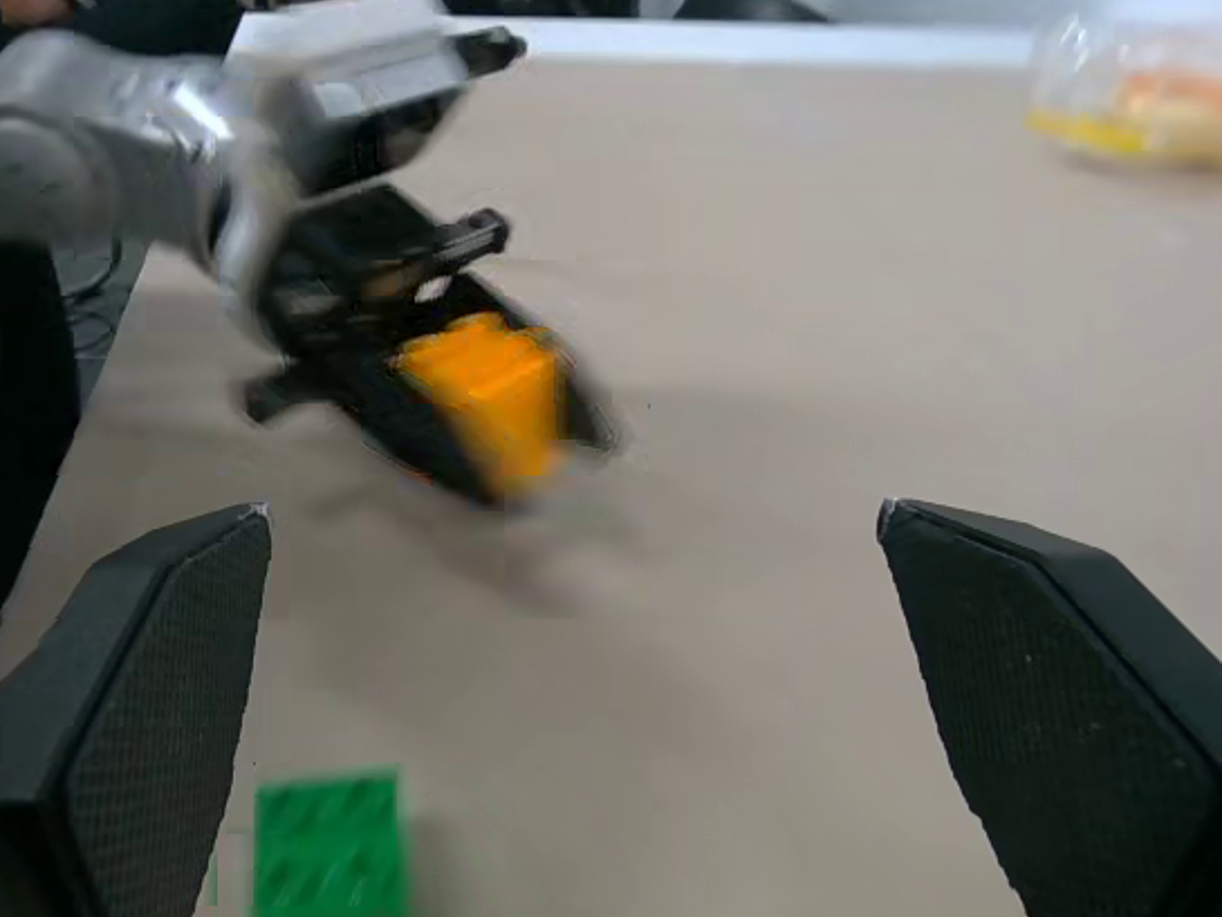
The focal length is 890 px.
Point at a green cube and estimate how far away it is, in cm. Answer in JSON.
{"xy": [328, 871], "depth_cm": 17.1}
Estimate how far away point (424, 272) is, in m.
0.275
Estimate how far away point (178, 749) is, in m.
0.074
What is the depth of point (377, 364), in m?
0.264
